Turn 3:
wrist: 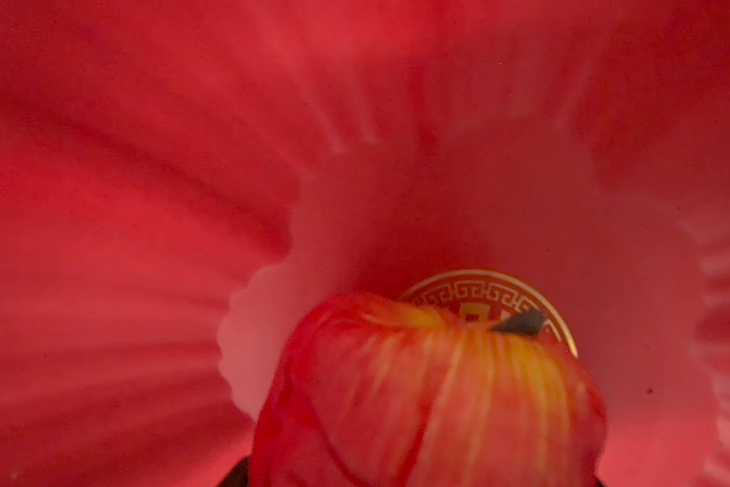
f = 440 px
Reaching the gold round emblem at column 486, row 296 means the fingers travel two centimetres right, two centimetres up and four centimetres forward.
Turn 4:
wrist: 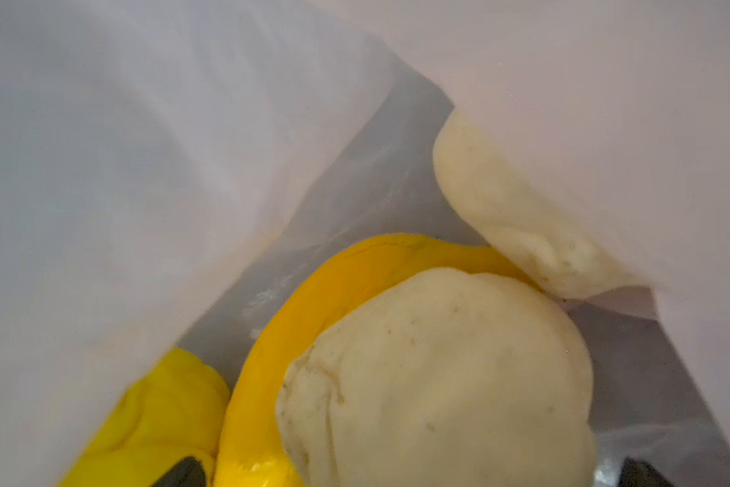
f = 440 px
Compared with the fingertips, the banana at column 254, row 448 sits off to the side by five centimetres left.
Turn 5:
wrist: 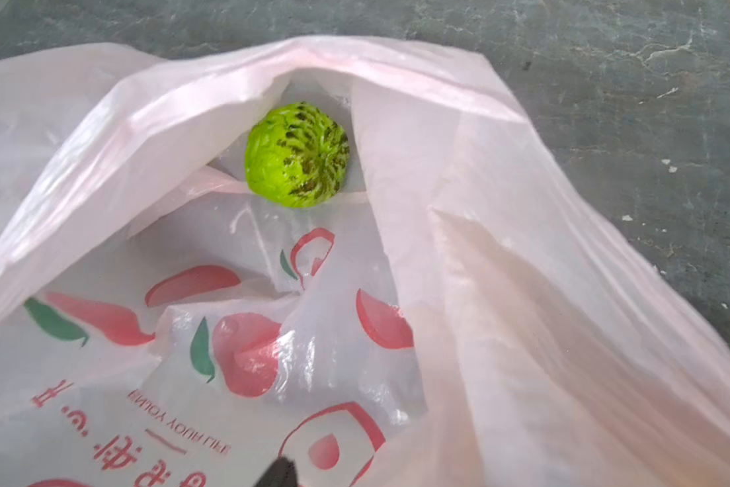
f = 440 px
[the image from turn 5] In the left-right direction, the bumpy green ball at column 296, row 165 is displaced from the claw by eight centimetres left.
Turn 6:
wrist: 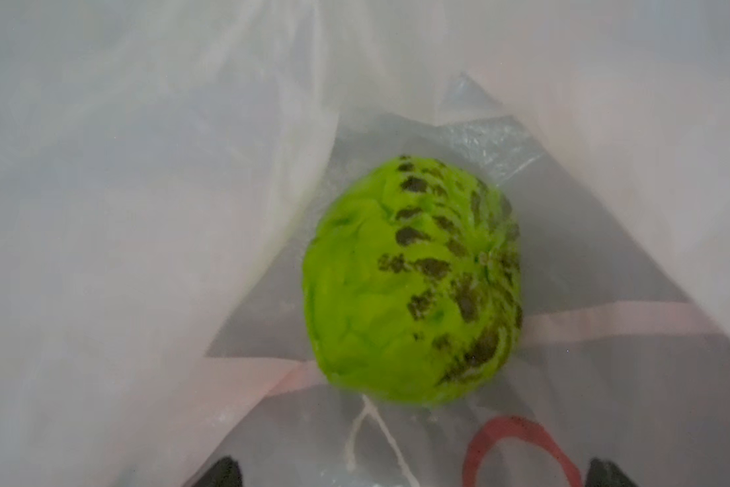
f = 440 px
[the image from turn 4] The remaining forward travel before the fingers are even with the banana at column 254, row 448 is three centimetres.
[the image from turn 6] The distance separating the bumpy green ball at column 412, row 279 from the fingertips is five centimetres.
